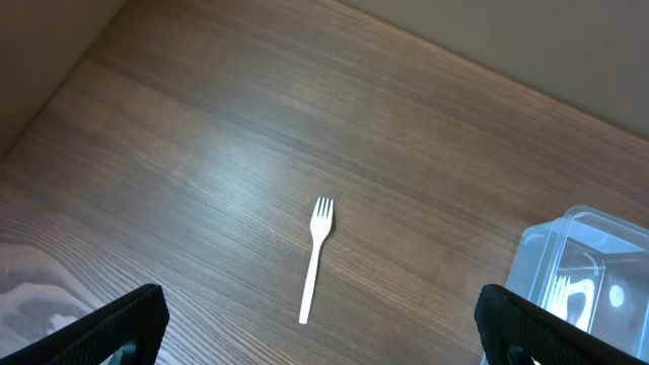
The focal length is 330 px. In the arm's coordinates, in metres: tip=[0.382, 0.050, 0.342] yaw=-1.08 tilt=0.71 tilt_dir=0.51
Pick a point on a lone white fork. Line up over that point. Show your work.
Lone white fork: at (313, 260)
Spot straight below the gripper: (327, 275)
Error right in the image ≈ -0.019 m
Error up in the image ≈ 0.019 m
Image right, in the arm's axes = (cos(yaw), sin(yaw)) = (cos(-1.08), sin(-1.08)) = (0.471, -0.882)
Image up, in the arm's axes = (-sin(yaw), cos(yaw)) = (0.882, 0.471)
Move = error right × image right + error up × image up = -0.019 × (0.471, -0.882) + 0.019 × (0.882, 0.471) = (0.008, 0.026) m
Target = tip + move = (0.382, 0.050) + (0.008, 0.026) = (0.390, 0.076) m
Distance to move = √(0.008² + 0.026²) = 0.027 m
Lined up already (within 0.02 m)? 0.027 ≥ 0.02, so no
